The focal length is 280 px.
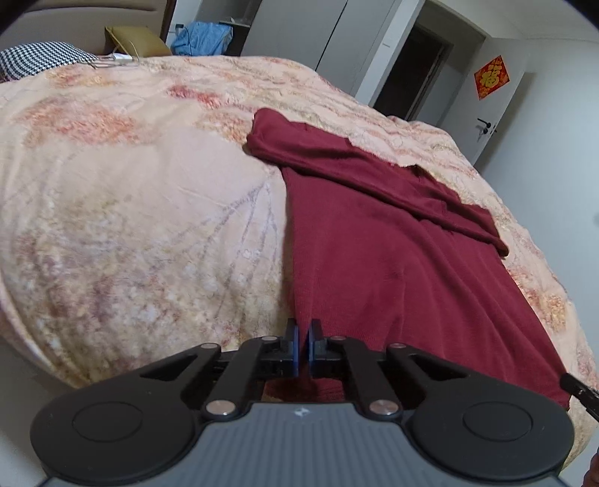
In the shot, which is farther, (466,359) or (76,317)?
(466,359)

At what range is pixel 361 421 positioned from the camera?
0.06 m

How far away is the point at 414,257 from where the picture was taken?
0.29 metres

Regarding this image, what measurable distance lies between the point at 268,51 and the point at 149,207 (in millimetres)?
2957

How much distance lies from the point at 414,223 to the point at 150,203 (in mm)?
304

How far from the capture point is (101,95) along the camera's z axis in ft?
1.04

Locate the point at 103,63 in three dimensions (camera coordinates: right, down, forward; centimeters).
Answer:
(-53.2, -52.5, 45.1)

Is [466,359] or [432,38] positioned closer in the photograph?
[466,359]

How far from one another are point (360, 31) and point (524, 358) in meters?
3.04

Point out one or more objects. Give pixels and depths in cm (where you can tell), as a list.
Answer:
- peach floral bedcover (131, 224): 18.6 cm
- olive cushion (135, 38)
- dark red long-sleeved garment (393, 244): 29.6 cm
- checked pillow (40, 60)

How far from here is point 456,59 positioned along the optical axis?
282.6 centimetres

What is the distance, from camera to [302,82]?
51.10 inches

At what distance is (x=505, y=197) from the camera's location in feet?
6.39

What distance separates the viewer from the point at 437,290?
267 mm

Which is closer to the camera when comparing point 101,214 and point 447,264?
point 101,214

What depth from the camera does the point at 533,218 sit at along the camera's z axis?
159.2cm

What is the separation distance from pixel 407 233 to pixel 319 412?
0.991 ft

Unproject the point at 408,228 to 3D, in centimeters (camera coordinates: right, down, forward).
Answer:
(13.2, -3.9, 33.0)
